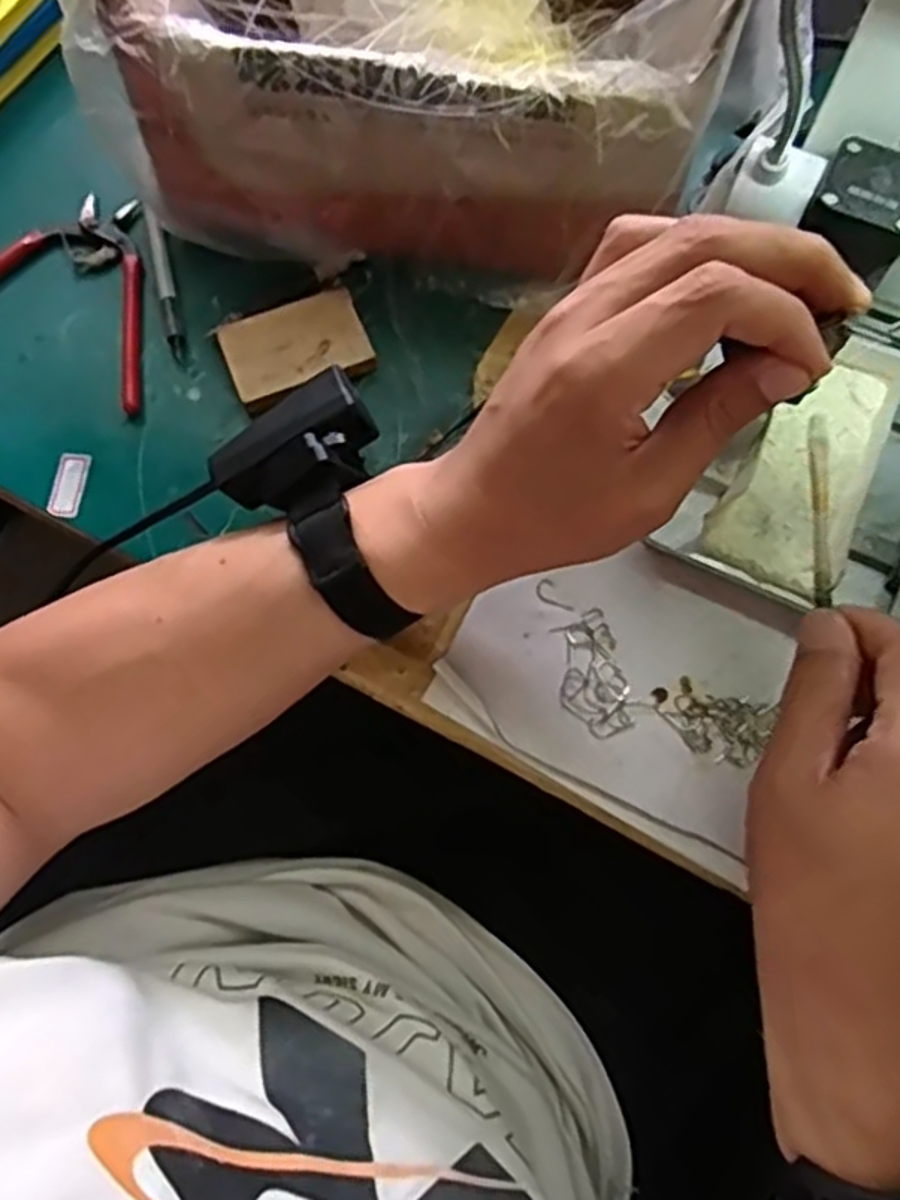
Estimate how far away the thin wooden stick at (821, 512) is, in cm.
34.5
